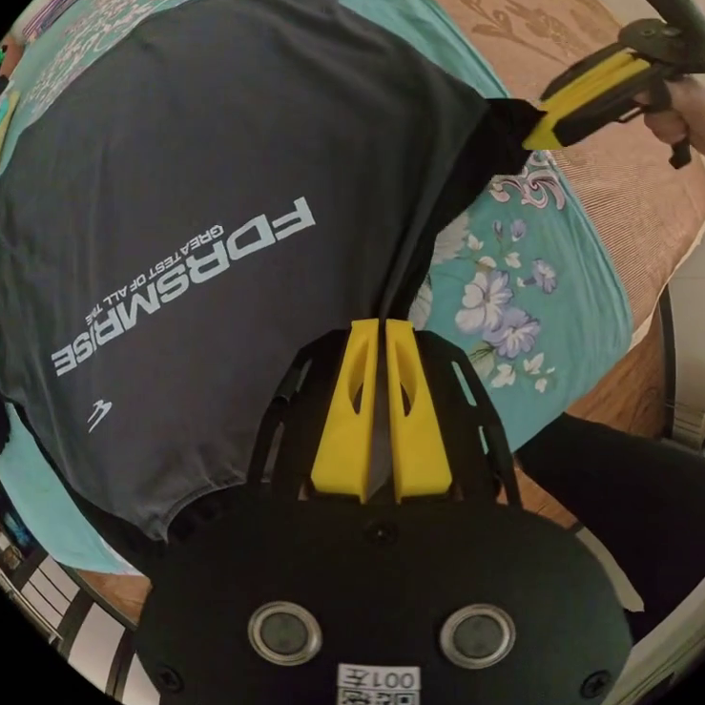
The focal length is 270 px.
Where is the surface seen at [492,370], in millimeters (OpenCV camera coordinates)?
(151, 22, 265)

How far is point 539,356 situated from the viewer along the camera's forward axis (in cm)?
26.4

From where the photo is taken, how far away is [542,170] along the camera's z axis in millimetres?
250

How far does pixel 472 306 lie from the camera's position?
261mm

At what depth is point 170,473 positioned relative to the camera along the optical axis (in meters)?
0.260

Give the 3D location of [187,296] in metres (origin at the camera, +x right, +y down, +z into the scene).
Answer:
(-0.172, -0.053, 0.247)

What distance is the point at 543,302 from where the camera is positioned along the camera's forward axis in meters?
0.260

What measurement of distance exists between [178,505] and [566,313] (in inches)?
20.76

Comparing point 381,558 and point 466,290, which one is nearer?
point 381,558

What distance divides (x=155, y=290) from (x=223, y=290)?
0.097 meters

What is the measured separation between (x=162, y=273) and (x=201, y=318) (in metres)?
0.077

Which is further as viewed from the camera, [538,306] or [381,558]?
[538,306]

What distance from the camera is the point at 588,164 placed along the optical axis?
0.253 metres

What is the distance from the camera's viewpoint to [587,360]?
0.266m

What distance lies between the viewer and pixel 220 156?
0.754 feet

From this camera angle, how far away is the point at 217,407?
0.836ft

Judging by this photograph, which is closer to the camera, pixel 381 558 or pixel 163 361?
pixel 381 558

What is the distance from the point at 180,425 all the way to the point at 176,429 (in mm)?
10

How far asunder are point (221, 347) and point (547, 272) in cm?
37.3

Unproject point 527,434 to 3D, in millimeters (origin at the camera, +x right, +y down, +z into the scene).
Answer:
(211, 107, 279)

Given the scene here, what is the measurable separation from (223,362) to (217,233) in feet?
0.422
